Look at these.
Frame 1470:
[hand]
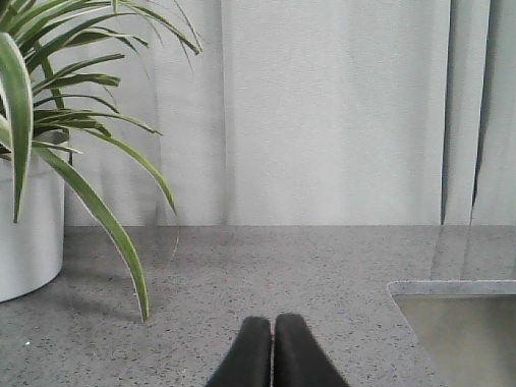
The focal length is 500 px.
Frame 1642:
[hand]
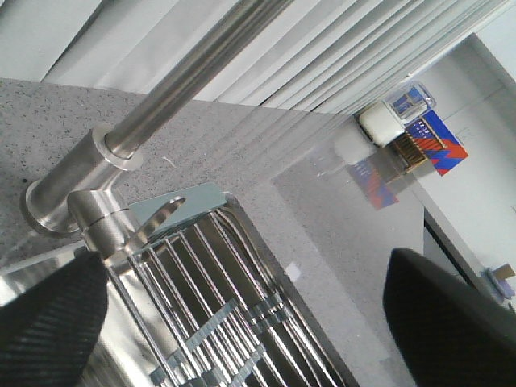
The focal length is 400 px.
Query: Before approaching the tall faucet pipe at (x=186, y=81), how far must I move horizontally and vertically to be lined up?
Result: Left 37 mm / up 34 mm
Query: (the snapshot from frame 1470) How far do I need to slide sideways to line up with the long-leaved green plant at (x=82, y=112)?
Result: Left 172 mm
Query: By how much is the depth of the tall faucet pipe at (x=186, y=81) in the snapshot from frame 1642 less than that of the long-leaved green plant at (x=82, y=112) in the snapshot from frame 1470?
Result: 216 mm
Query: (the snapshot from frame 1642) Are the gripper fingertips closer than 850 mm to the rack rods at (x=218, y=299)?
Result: Yes
